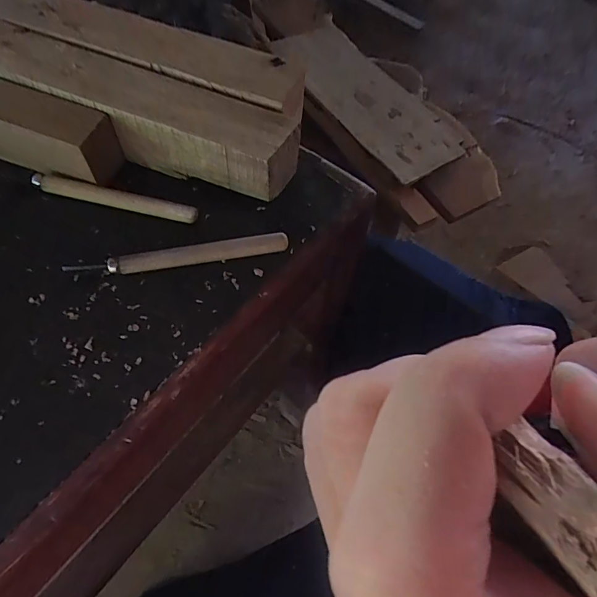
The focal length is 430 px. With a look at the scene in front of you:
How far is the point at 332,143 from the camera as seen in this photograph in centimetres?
65.9

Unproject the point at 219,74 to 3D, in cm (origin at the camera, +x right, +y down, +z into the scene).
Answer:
(-5.3, -14.8, 28.4)

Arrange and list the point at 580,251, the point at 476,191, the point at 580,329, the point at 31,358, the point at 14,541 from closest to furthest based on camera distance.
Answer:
the point at 14,541
the point at 31,358
the point at 476,191
the point at 580,329
the point at 580,251

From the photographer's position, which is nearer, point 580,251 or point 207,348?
point 207,348

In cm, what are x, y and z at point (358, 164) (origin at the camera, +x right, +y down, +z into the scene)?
(8.9, -20.1, 63.9)

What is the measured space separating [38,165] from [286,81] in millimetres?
174

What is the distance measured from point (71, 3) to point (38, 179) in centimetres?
13.2

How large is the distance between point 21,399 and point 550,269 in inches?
49.92

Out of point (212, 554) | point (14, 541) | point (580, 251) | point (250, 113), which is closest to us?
point (14, 541)

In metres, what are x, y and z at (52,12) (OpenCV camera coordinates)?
(-0.170, -0.198, 0.296)

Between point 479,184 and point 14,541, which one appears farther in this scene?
point 479,184

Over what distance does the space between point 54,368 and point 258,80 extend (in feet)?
0.703

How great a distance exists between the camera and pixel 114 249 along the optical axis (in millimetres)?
269

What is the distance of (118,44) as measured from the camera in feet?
0.939

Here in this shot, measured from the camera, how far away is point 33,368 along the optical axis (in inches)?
9.02

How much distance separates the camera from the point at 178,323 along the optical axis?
248mm

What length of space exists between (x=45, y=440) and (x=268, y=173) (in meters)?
0.188

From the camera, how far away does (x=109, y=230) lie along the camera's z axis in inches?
10.73

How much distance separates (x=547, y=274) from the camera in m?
1.167

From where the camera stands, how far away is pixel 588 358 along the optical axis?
9.9 centimetres

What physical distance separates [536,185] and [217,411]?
4.160 feet

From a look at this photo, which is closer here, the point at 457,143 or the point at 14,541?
the point at 14,541

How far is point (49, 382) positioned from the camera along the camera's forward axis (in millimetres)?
226
